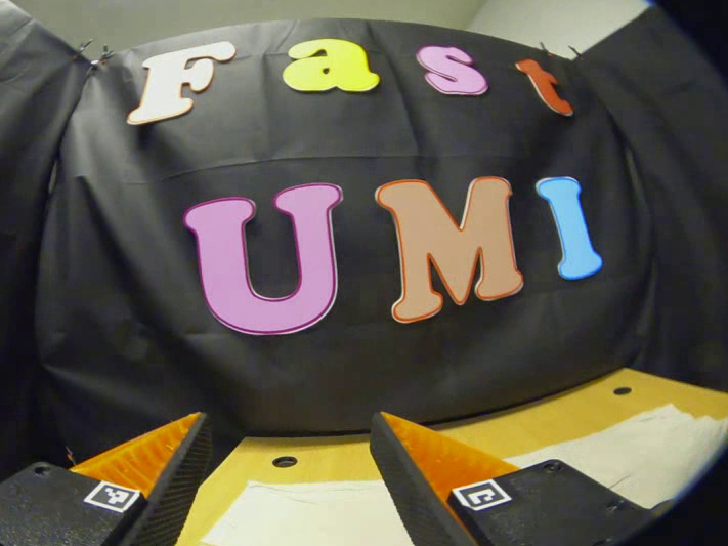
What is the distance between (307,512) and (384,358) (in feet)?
1.148

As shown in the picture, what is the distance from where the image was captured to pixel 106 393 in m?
0.506

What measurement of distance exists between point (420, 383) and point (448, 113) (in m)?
0.660

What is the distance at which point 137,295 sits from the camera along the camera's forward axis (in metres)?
0.532

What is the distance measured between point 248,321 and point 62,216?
516 mm

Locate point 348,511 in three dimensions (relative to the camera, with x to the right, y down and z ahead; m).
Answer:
(0.003, 0.397, 0.363)

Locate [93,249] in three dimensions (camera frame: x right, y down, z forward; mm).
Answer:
(-557, -58, 511)

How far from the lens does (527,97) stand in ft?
2.291

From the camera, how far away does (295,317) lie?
579 mm

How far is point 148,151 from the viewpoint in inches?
21.19

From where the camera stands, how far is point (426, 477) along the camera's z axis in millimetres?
85

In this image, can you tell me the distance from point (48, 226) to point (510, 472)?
864mm

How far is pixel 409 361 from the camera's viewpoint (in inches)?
24.41

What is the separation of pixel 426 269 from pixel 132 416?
0.722 meters

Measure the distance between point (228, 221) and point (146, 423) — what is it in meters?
0.541

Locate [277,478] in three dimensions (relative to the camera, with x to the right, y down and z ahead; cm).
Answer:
(-13.1, 42.4, 46.8)

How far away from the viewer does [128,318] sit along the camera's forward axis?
1.746 ft

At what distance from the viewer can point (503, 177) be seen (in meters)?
0.654
